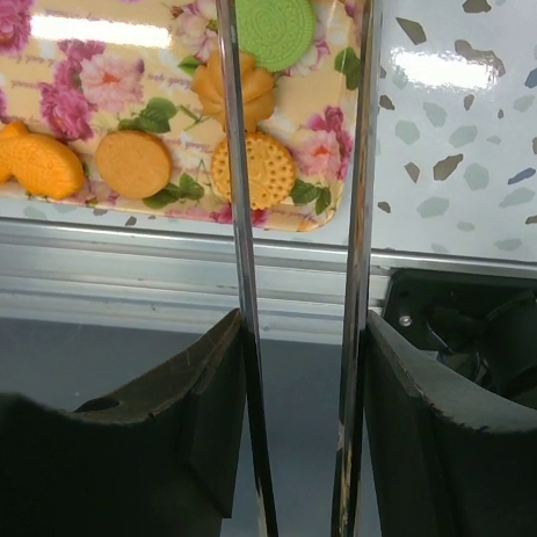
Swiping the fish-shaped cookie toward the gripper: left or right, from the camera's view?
right
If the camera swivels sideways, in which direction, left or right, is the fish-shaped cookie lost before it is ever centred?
right
